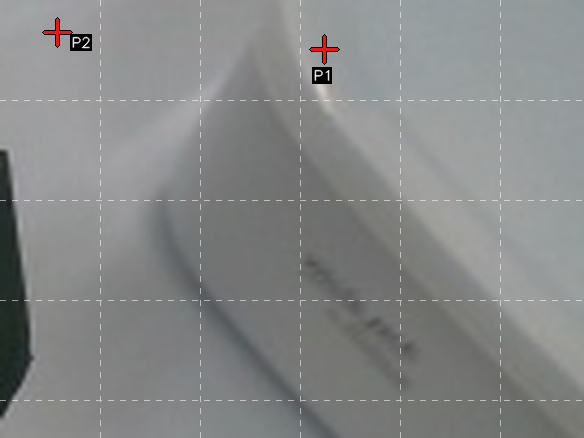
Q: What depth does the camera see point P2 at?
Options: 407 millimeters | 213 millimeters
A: 213 millimeters
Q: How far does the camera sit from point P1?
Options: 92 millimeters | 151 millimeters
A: 151 millimeters
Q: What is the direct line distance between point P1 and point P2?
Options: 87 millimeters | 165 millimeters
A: 87 millimeters
